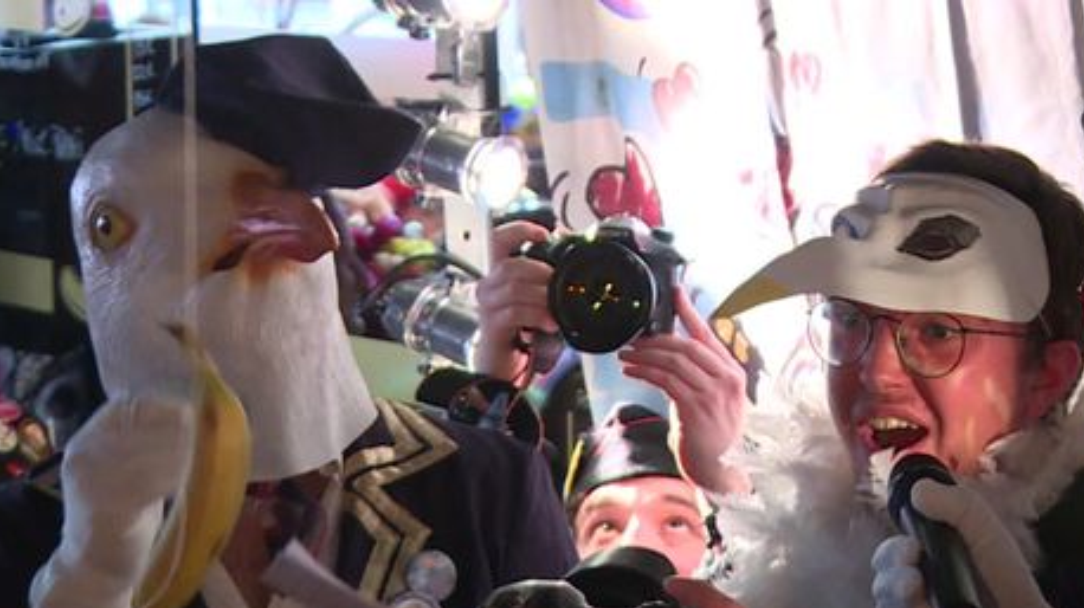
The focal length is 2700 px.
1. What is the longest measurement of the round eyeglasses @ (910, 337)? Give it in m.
0.16
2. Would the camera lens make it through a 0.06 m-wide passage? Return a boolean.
false
